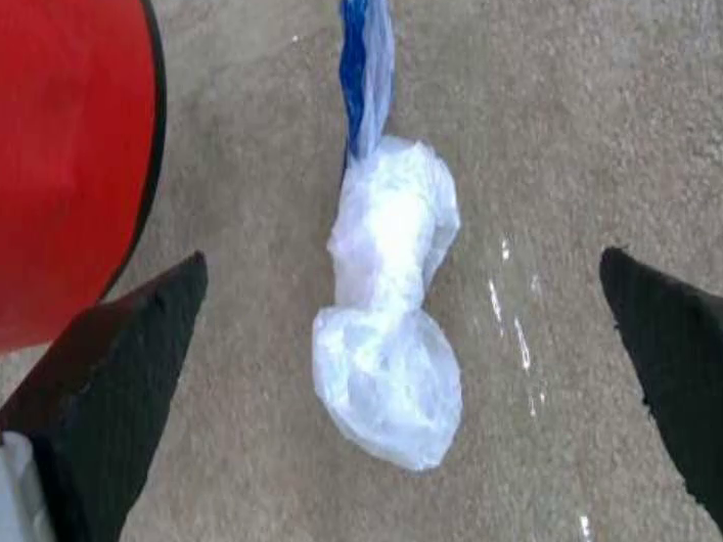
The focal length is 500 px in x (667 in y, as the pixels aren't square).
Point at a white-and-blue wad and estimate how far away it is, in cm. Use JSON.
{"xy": [387, 314], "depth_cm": 22.4}
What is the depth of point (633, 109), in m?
0.256
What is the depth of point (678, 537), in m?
0.218
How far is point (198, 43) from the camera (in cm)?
36.0
